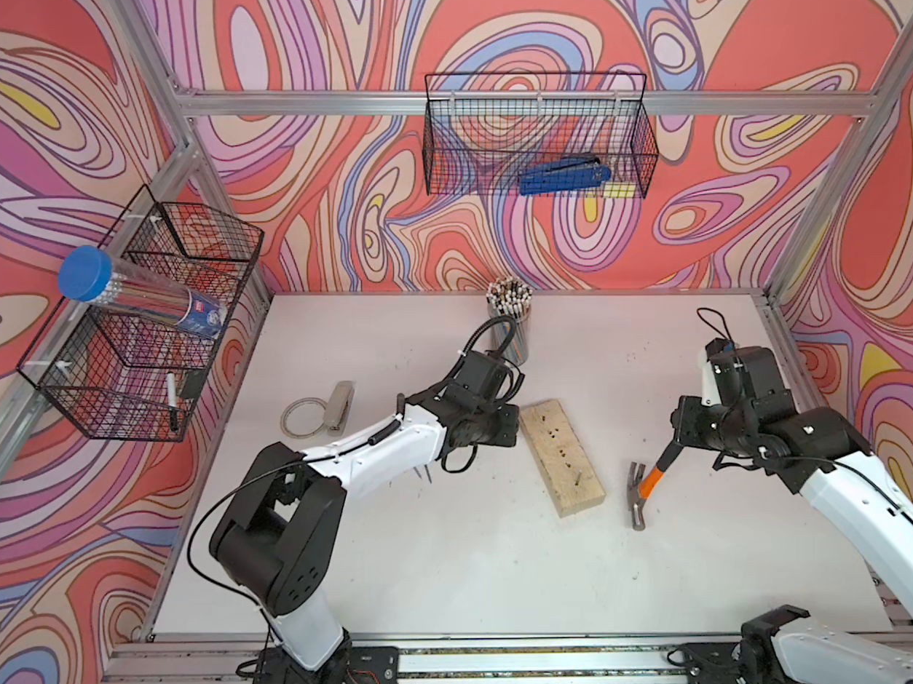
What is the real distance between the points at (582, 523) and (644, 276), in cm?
61.8
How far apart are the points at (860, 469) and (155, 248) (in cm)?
96.2
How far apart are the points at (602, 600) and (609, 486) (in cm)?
18.3
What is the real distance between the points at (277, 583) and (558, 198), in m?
0.876
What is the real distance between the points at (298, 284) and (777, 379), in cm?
103.6
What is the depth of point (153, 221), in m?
0.815
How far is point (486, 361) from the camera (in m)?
0.711
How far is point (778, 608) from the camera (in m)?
0.700
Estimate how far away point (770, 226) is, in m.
1.143
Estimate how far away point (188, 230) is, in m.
0.976
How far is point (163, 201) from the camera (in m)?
0.836
